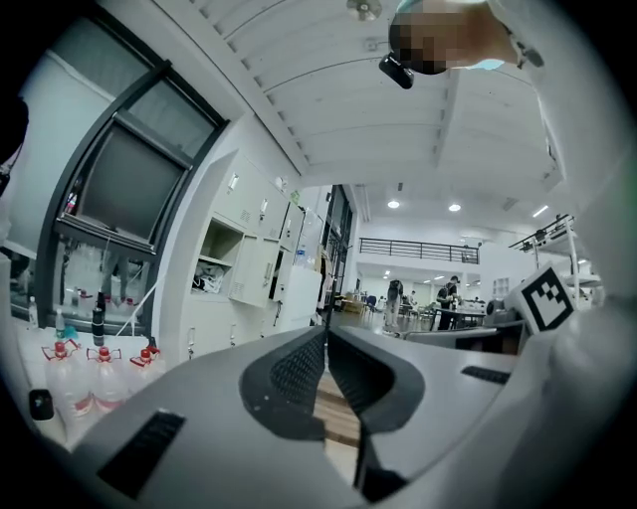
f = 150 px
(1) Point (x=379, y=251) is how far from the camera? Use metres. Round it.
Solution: 5.20 m
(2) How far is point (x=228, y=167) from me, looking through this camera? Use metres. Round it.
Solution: 0.72 m
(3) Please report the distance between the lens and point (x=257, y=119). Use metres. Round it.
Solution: 1.26 m
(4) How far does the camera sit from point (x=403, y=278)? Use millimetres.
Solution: 5095 mm
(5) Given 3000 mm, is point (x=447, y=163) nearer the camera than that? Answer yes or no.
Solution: yes
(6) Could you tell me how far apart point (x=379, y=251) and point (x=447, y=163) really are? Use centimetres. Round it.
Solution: 403 cm
